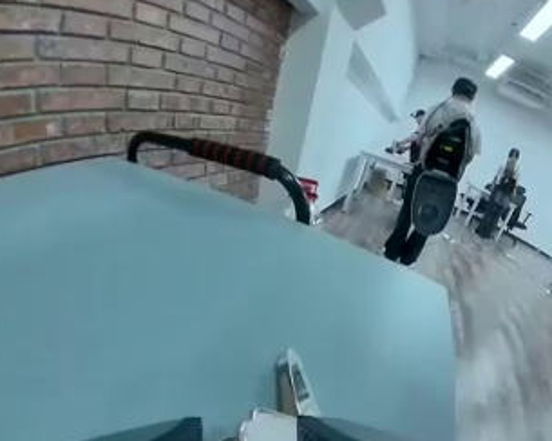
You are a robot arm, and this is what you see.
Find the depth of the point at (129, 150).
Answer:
Roughly 62.2 cm from the viewpoint.
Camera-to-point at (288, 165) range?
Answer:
It's 140.8 cm away.
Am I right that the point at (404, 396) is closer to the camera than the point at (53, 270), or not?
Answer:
Yes.
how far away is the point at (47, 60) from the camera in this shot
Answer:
43.8 cm or so.
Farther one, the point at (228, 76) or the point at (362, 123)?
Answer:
The point at (362, 123), by depth.
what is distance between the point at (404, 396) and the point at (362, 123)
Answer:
It's about 336.2 cm.
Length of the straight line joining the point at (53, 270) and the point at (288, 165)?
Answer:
Around 126.5 cm.
